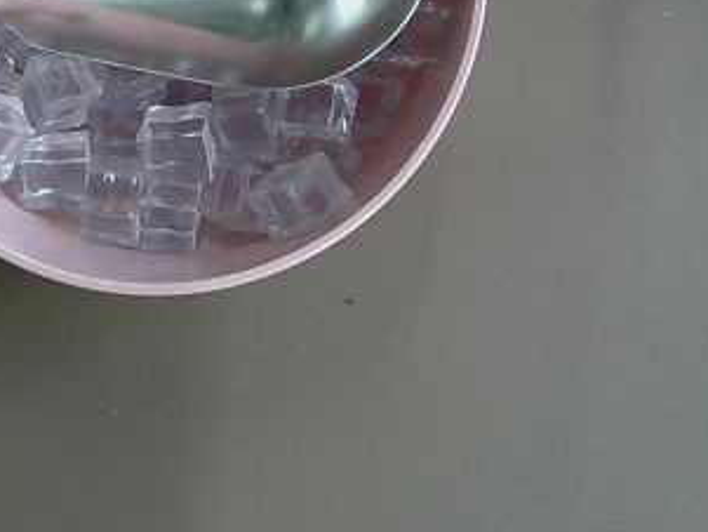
Tell me how far into the scene the pink ice bowl at pixel (137,180) sits, measured from the camera. Report lengths in centimetres. Number only.
36.0
How far off is the point at (182,50) from whoever took this picture, in centimetres? Number only.
33.1
the camera and the point at (74,107) more than 50 centimetres apart? Yes or no?
no
Could you tell me how far apart the pink ice bowl at pixel (137,180) and the point at (5,356) really are, in centimetres? Number only.
9.9
For this image, is the point at (471,488) less than 100 centimetres away from the camera? Yes or no?
yes
